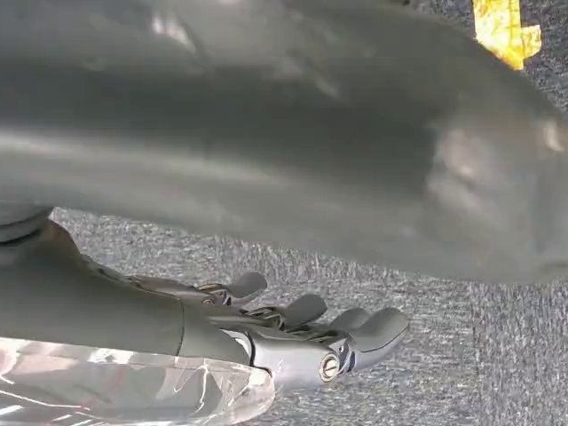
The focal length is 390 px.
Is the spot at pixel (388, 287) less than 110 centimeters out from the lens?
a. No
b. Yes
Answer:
b
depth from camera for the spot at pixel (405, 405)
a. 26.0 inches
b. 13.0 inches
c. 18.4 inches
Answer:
a
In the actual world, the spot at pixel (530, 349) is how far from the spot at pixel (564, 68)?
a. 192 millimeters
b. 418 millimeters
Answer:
b
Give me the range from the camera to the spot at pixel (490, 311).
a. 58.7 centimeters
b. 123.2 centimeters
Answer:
a
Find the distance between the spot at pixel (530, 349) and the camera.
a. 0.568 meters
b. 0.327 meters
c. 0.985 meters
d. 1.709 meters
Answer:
a
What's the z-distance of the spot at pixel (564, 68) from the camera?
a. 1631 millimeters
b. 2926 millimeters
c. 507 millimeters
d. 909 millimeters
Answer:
c
